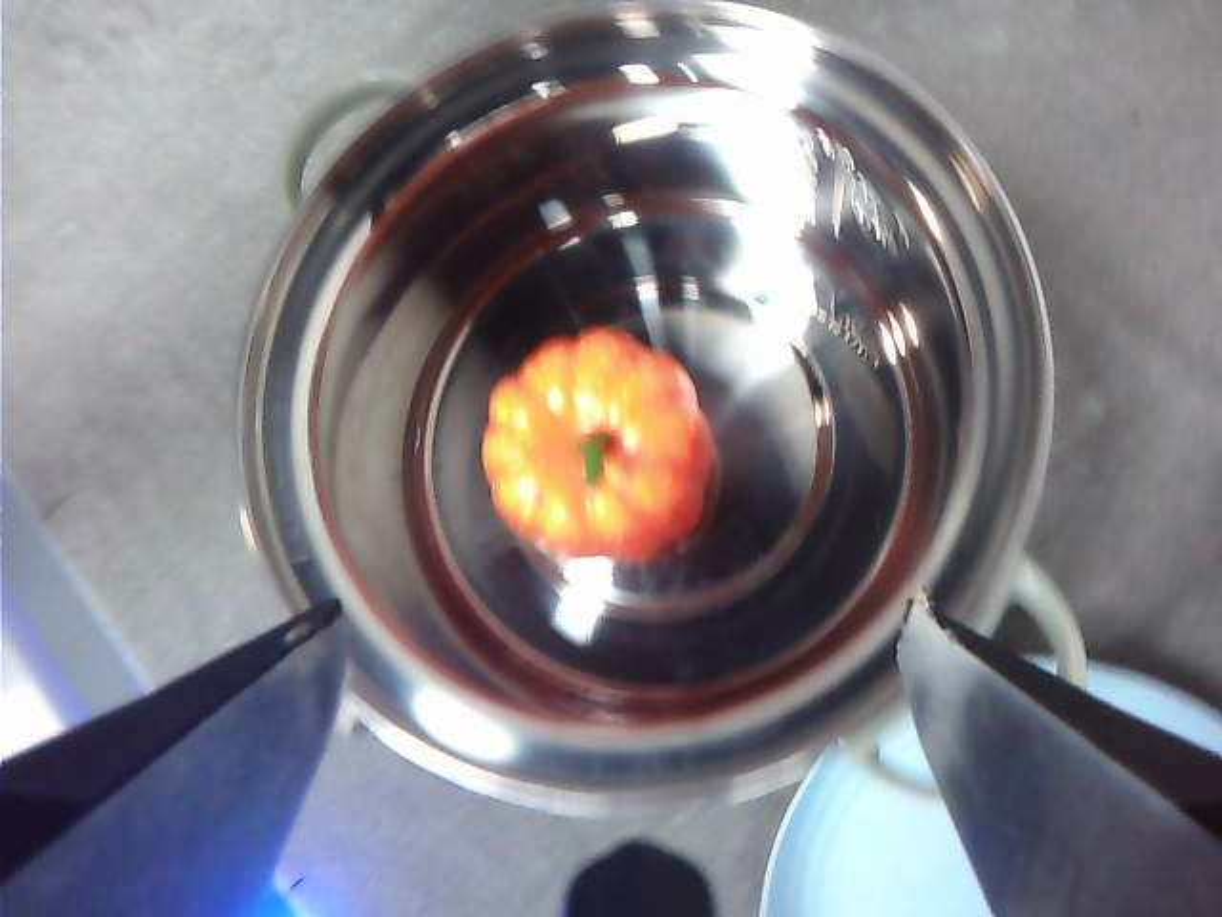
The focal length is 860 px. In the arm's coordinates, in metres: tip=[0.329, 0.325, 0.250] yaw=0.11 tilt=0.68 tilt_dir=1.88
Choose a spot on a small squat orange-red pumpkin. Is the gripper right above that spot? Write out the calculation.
Small squat orange-red pumpkin: at (596, 438)
Where the gripper would land: (702, 679)
Gap right in the image ≈ -0.028 m
Gap up in the image ≈ 0.071 m
Image right, in the arm's axes = (cos(yaw), sin(yaw)) = (cos(0.11), sin(0.11)) = (0.994, 0.110)
Image up, in the arm's axes = (-sin(yaw), cos(yaw)) = (-0.110, 0.994)
Move = gap right × image right + gap up × image up = -0.028 × (0.994, 0.110) + 0.071 × (-0.110, 0.994) = (-0.036, 0.067) m
New position = tip + move = (0.329, 0.325) + (-0.036, 0.067) = (0.293, 0.392) m
Distance to move = √((-0.036)² + 0.067²) = 0.076 m
Lined up (within 0.02 m)? 0.076 ≥ 0.02, so no
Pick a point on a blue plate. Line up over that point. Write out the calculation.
Blue plate: at (863, 849)
Where the gripper would land: (702, 679)
Gap right in the image ≈ 0.057 m
Gap up in the image ≈ -0.060 m
Image right, in the arm's axes = (cos(yaw), sin(yaw)) = (cos(0.11), sin(0.11)) = (0.994, 0.110)
Image up, in the arm's axes = (-sin(yaw), cos(yaw)) = (-0.110, 0.994)
Move = gap right × image right + gap up × image up = 0.057 × (0.994, 0.110) + (-0.060) × (-0.110, 0.994) = (0.063, -0.053) m
New position = tip + move = (0.329, 0.325) + (0.063, -0.053) = (0.392, 0.272) m
Distance to move = √(0.063² + (-0.053)²) = 0.082 m
Already lined up (within 0.02 m)? 0.082 ≥ 0.02, so no
